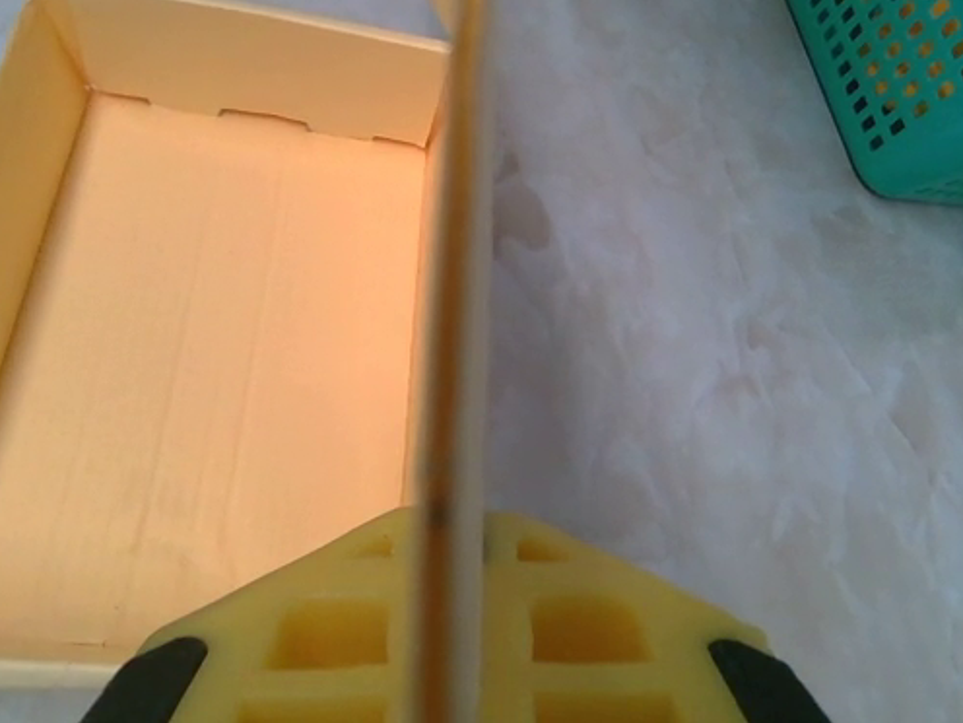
Q1. If I push the box at (156, 381) from its right side, will it move away from the centre or toward the centre of the photo?
A1. away from the centre

Q2. Pushing it toward the image centre, which direction does the box at (156, 381) go: left or right?
A2. right

